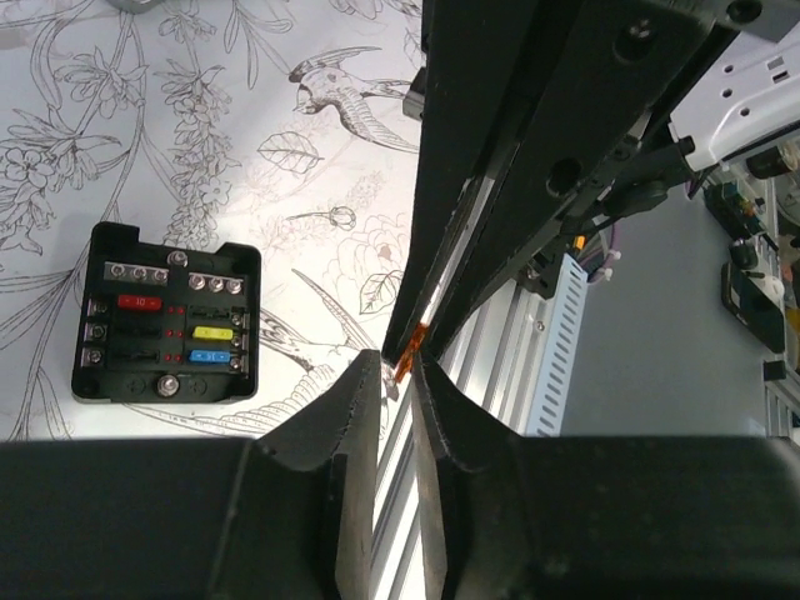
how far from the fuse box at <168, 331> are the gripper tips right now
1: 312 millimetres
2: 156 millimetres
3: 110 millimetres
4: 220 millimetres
2
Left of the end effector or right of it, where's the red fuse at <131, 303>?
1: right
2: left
2
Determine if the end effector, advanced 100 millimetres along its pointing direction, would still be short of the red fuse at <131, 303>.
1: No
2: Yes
1
